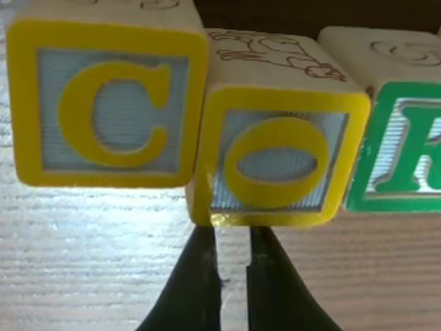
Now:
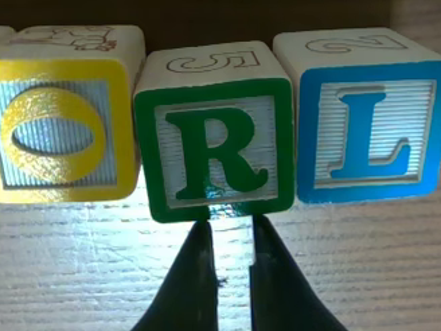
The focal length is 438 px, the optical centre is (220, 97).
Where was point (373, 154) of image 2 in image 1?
out of view
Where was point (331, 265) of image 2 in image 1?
[424, 238]
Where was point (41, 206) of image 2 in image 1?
hidden
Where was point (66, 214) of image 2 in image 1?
hidden
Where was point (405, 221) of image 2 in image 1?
out of view
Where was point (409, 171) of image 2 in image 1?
out of view
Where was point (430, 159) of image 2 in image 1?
out of view
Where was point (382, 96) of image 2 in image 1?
out of view
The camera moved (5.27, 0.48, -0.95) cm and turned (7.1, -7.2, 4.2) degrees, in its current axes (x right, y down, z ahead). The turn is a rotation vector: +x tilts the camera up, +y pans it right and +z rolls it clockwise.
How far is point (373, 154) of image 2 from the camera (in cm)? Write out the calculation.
In image 1: out of view, so can't triangulate
Depth ≈ 8.9 cm
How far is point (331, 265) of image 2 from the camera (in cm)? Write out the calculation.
In image 1: (424, 238)
Lens distortion: small
Without the rotation = (424, 238) rotated by (-7.1, 7.2, -4.2) degrees = (522, 294)
Parallax in x = 522 − 331 = 191 px
Pixels from centre = 522 − 220 = 302 px
Depth = (focal length × move right − pixels from centre × move ahead) / parallax = (438 × 5.27 − 302 × (-0.95)) / 191 = (2308.26 − (-286.9)) / 191 = 2595.16 / 191 = 13.6 cm
